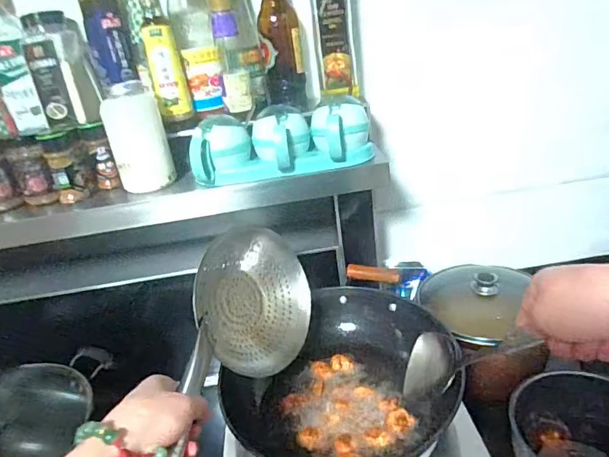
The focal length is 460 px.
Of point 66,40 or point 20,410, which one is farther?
point 20,410

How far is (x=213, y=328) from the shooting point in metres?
0.62

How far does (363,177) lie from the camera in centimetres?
80.4

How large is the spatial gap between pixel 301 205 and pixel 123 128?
0.39m

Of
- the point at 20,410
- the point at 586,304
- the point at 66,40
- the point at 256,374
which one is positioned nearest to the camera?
the point at 586,304

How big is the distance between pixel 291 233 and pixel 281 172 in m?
0.29

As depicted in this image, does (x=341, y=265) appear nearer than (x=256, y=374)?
No

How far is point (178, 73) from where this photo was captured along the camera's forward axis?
0.71m

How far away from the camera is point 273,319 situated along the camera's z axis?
71.0 cm

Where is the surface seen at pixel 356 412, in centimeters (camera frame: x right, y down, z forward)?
(7.5, 26.6, 66.8)

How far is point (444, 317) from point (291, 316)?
0.928 ft

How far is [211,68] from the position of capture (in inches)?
28.80

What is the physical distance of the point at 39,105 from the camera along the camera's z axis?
0.75 meters

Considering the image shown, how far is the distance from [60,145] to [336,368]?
53.8 centimetres

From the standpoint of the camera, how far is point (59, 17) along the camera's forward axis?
711mm

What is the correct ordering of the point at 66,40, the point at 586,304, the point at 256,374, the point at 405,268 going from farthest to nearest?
the point at 405,268, the point at 66,40, the point at 256,374, the point at 586,304

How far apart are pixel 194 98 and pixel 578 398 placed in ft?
2.57

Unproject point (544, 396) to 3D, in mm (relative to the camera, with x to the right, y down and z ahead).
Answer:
(402, 282, 775)

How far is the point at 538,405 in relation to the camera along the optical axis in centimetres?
77.7

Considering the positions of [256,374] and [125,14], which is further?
[125,14]

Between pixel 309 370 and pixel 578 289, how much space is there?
0.51 metres

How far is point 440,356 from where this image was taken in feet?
2.15

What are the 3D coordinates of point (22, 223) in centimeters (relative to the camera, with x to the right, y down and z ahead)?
(-43.7, -0.7, 71.8)
